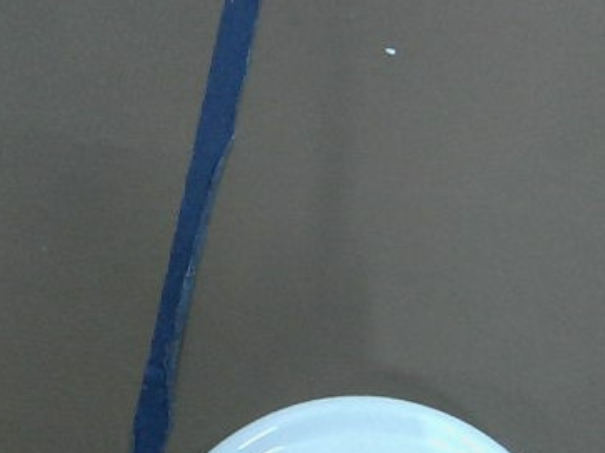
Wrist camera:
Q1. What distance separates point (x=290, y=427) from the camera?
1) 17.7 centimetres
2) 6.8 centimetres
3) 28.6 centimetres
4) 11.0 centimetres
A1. 1)

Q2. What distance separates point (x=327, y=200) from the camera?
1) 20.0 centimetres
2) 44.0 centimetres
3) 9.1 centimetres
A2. 1)

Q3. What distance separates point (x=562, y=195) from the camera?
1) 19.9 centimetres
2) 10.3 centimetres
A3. 1)

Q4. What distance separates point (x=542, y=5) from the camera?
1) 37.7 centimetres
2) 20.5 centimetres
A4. 2)

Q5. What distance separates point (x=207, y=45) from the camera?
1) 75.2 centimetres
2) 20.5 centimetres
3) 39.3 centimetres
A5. 2)

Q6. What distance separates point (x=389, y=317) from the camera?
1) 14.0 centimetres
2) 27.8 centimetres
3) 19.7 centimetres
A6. 3)

